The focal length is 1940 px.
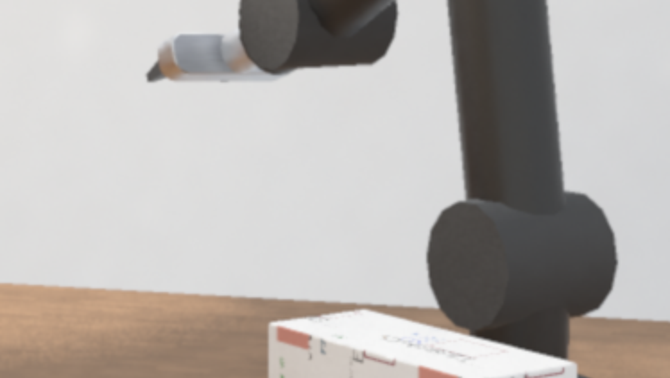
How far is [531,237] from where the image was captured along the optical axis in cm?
149.1

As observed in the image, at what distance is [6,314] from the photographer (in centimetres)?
200.2

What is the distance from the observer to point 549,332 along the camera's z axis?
1.518 meters

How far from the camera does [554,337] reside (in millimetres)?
1521

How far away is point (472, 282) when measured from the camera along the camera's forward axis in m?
1.508
